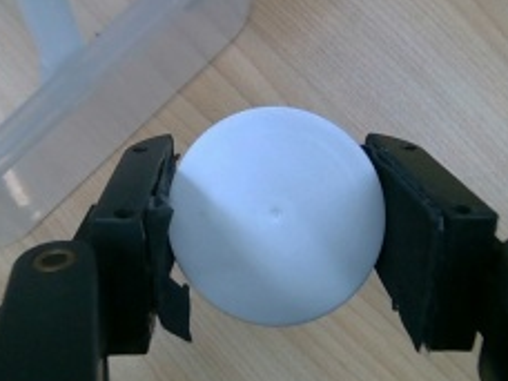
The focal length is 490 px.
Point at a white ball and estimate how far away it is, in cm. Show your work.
Location: (277, 199)
Endpoints: (277, 108), (277, 324)
Span in the image = 324 - 108 = 216 px
Physical span: about 3.9 cm
Distance = focal length * physical span / span in the image = 490 * 3.9 / 216 = 8.8 cm
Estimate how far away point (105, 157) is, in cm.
21.0
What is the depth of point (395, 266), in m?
0.085
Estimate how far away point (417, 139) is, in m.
0.212
